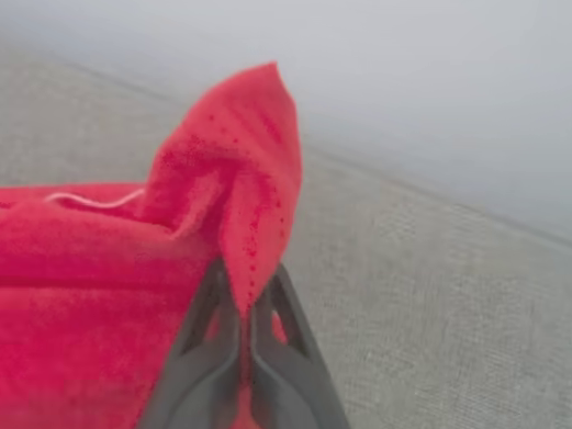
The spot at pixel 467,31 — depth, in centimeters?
Its depth is about 32.6 centimeters.

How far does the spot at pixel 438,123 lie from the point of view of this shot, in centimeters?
Maybe 40.4 centimeters.

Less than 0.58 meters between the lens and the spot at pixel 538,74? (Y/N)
Y

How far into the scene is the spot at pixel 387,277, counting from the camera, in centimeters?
It's 28.0 centimeters away.

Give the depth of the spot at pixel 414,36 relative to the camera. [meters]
The depth is 0.340 meters.

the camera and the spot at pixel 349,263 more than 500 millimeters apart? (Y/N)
N

